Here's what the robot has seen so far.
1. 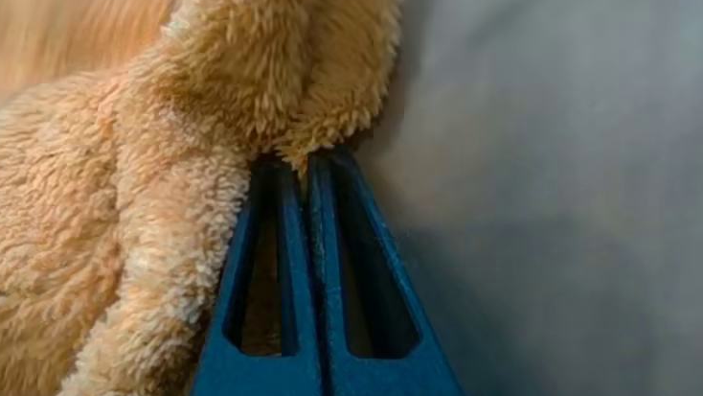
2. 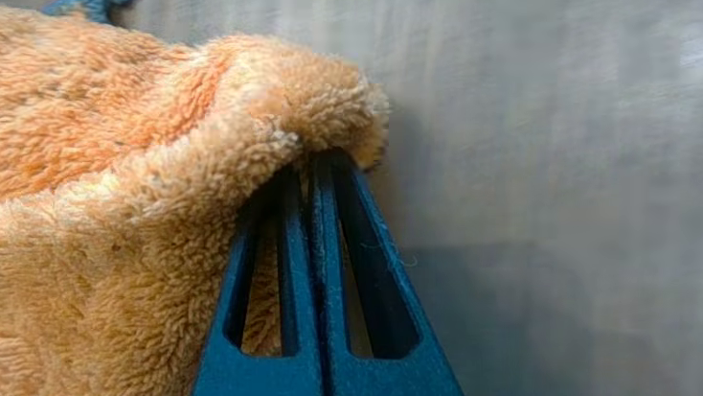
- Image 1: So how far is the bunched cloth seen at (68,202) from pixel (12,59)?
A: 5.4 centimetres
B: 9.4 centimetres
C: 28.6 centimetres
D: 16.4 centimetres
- A
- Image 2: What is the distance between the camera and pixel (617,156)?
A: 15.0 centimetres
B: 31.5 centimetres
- A
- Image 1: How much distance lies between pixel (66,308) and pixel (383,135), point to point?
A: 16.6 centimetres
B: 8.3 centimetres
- B
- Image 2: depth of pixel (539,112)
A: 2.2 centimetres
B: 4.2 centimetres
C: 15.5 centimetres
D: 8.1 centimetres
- C
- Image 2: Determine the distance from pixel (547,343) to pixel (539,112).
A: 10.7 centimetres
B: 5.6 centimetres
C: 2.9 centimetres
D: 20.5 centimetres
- B
